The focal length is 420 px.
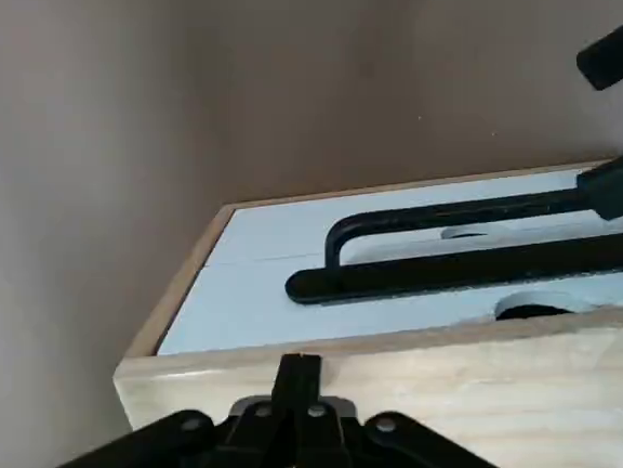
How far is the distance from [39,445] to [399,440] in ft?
1.74

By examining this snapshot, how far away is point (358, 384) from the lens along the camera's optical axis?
15.7cm

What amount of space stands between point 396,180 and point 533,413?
0.22 metres

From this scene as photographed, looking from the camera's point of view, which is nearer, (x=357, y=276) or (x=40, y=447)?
(x=357, y=276)

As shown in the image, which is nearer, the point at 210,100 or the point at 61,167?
the point at 210,100

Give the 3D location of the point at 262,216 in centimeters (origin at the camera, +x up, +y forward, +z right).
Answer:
(1.3, 31.7, -3.7)

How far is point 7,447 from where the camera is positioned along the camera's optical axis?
47.4 cm

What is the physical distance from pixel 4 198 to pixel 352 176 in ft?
0.96

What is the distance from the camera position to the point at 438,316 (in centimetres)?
17.1

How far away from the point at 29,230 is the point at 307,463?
38.2cm

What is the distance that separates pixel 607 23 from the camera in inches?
11.54

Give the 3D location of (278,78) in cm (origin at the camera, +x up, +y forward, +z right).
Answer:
(11.6, 31.6, -2.4)

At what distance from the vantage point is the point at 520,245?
199 millimetres

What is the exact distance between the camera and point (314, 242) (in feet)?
0.85

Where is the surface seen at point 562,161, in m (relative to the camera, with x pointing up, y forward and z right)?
(0.058, 0.332, 0.204)

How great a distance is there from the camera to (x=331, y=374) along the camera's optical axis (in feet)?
0.51

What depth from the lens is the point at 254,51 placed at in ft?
1.01

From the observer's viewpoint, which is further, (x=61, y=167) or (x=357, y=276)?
(x=61, y=167)

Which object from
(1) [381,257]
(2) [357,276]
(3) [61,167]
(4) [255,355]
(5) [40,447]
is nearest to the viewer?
(4) [255,355]

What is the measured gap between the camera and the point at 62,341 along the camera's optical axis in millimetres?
415

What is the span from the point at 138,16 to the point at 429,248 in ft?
0.85

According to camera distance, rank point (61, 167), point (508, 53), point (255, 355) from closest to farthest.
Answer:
point (255, 355), point (508, 53), point (61, 167)

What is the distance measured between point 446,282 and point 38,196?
341mm
